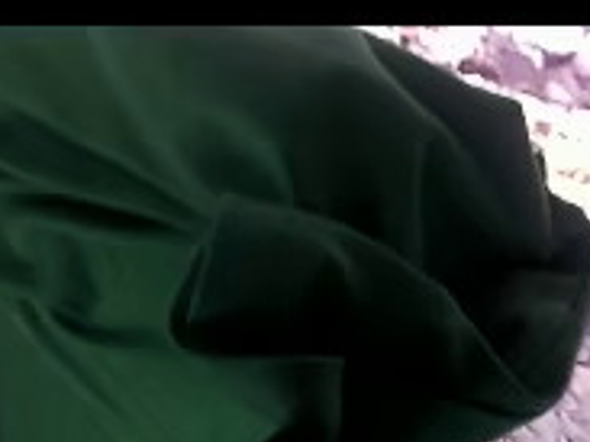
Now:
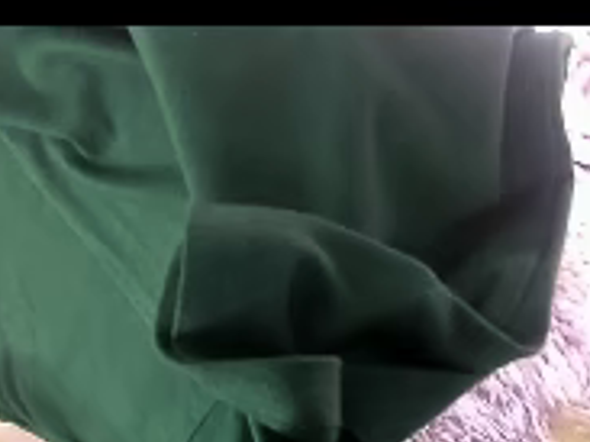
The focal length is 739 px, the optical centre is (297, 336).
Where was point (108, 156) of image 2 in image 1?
[95, 319]
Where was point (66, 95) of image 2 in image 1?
[50, 262]
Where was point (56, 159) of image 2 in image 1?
[45, 320]
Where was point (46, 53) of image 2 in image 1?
[30, 225]
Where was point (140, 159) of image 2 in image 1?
[124, 321]
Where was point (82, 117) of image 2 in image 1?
[66, 283]
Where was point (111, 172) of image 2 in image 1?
[97, 332]
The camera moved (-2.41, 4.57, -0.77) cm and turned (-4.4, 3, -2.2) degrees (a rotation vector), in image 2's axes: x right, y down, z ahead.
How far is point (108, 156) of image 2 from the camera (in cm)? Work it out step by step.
In image 1: (95, 319)
Lens distortion: small
With the camera's turn undone = (95, 319) rotated by (4.4, -3, 2.2) degrees = (54, 253)
Parallax in y = 253 - 156 = 97 px
Pixels from centre = 253 - 336 = -83 px
Depth = (focal length * move down - pixels from centre * move ahead) / parallax = (739 * 4.57 - (-83) * (-0.77)) / 97 = (3377.23 - 63.91) / 97 = 3313.32 / 97 = 34.2 cm
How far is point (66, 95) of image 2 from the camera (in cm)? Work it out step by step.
In image 1: (50, 262)
Lens distortion: small
With the camera's turn undone = (50, 262) rotated by (4.4, -3, 2.2) degrees = (7, 192)
Parallax in y = 192 - 95 = 97 px
Pixels from centre = 192 - 336 = -144 px
Depth = (focal length * move down - pixels from centre * move ahead) / parallax = (739 * 4.57 - (-144) * (-0.77)) / 97 = (3377.23 - 110.88) / 97 = 3266.35 / 97 = 33.7 cm
